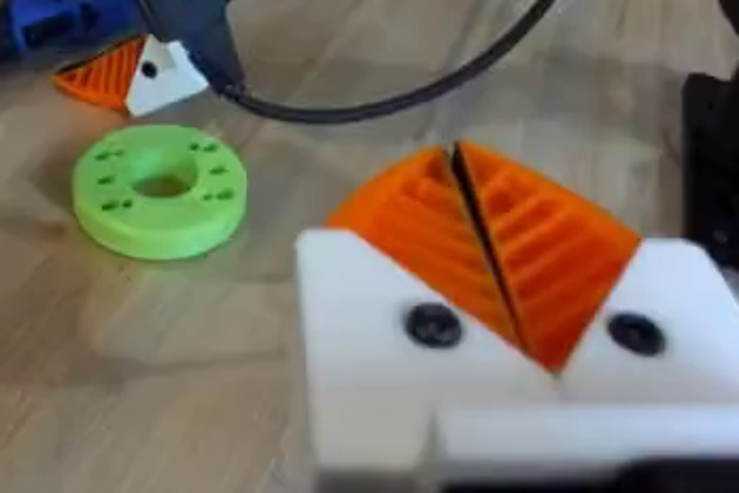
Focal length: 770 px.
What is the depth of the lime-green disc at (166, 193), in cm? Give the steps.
Physical size ~ 8.5 cm
Endpoints: (73, 193), (245, 193)
Size in the image = 245 - 73 = 172 px
Distance from the camera = focal length * physical size / size in the image = 770 * 8.5 / 172 = 38.1 cm
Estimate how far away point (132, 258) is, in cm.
37.2
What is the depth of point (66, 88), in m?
0.47
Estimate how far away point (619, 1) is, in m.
0.66
